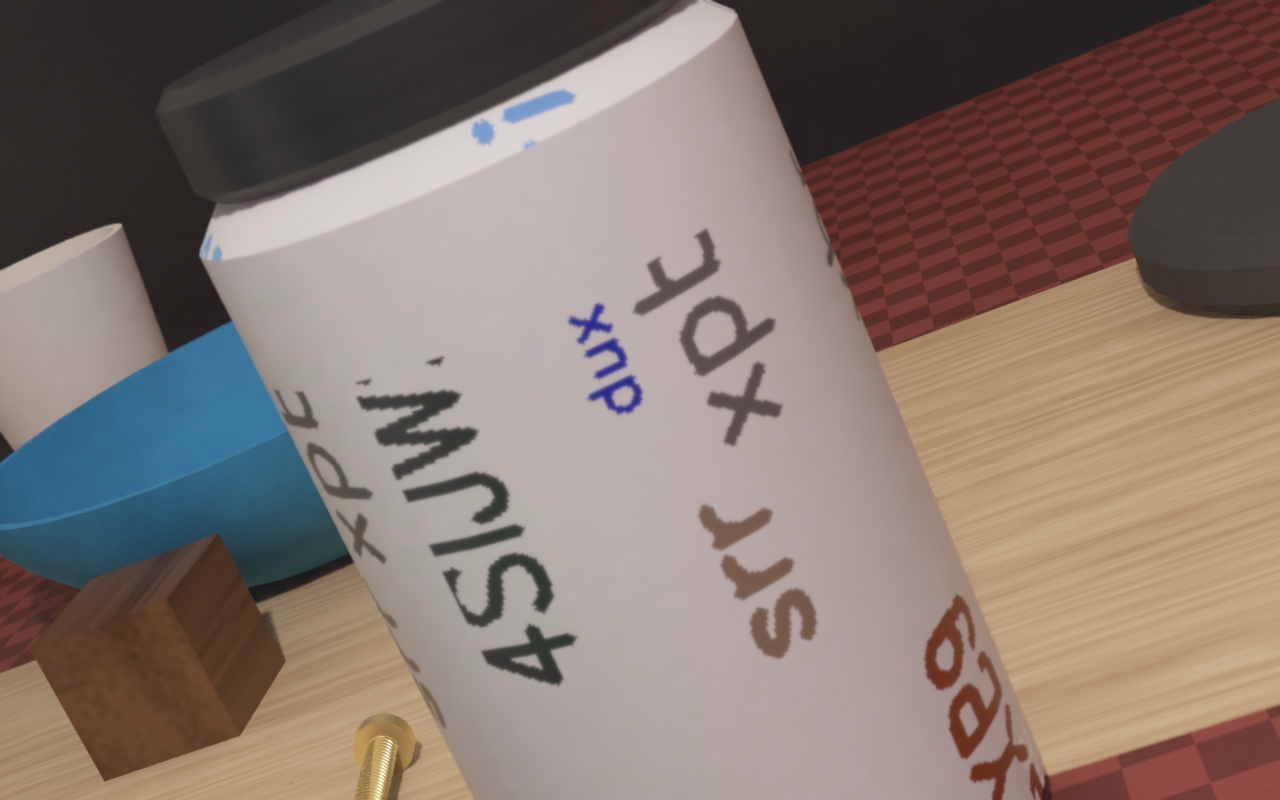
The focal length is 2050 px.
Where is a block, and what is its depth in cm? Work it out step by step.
Location: (160, 658)
Edge pixels: (64, 710), (257, 609)
Size in pixels = sqrt((257 - 64)**2 + (710 - 609)**2) = 218 px
Actual size ~ 4.7 cm
Depth = focal length * actual size / size in pixels = 2050 * 4.7 / 218 = 44.2 cm
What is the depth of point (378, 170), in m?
0.229
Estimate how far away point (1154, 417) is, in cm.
39.4
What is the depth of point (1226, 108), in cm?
57.2
